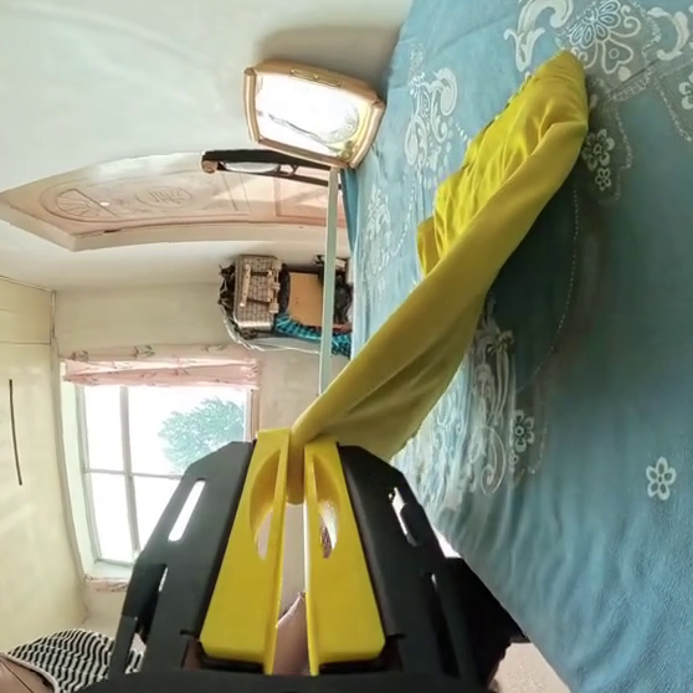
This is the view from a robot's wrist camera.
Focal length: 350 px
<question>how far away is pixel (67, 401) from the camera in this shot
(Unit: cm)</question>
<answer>about 354 centimeters</answer>
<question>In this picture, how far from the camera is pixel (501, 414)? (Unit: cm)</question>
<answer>about 40 centimeters</answer>
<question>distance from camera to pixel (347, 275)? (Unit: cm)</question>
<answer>about 299 centimeters</answer>
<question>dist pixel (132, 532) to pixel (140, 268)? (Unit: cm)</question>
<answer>about 360 centimeters</answer>
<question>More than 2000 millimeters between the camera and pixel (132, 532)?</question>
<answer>yes</answer>
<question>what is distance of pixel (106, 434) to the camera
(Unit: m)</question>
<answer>about 3.78 meters</answer>
